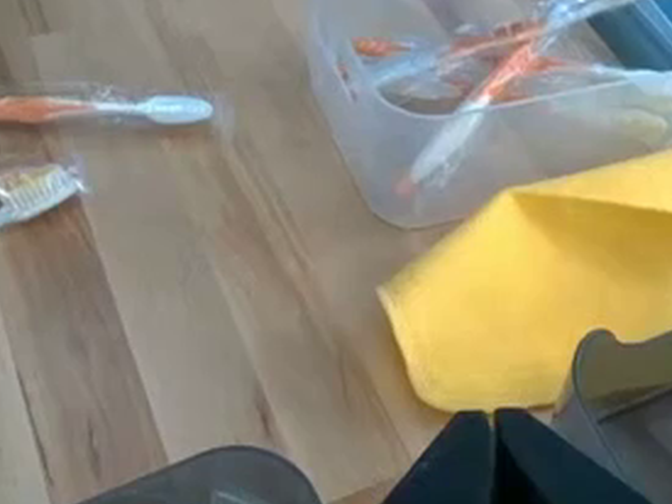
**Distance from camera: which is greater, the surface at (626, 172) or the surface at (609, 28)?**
the surface at (609, 28)

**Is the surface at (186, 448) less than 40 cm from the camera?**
yes

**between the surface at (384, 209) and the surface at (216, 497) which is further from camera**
the surface at (384, 209)

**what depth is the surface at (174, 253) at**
36.9 cm

